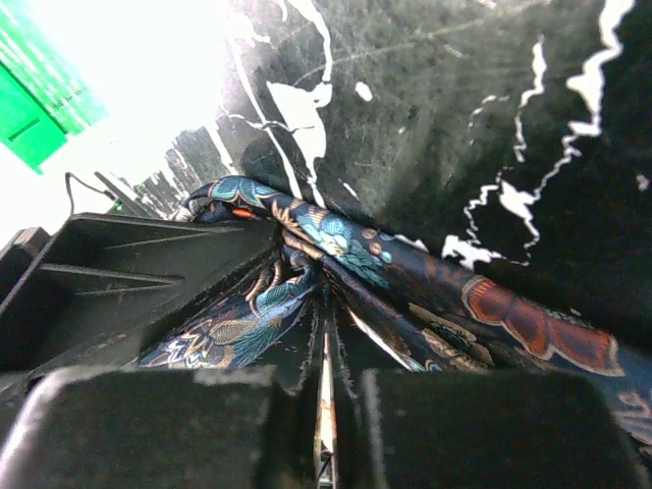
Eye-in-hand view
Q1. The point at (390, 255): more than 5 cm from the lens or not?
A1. yep

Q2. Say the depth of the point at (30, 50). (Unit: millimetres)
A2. Around 242 mm.

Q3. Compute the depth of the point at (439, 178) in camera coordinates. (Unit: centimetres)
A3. Its depth is about 6.5 cm.

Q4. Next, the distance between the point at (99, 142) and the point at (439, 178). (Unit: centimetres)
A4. 35.1 cm

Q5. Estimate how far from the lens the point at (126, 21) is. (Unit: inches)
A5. That's 4.2 in.

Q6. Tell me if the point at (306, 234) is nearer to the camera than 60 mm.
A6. nope

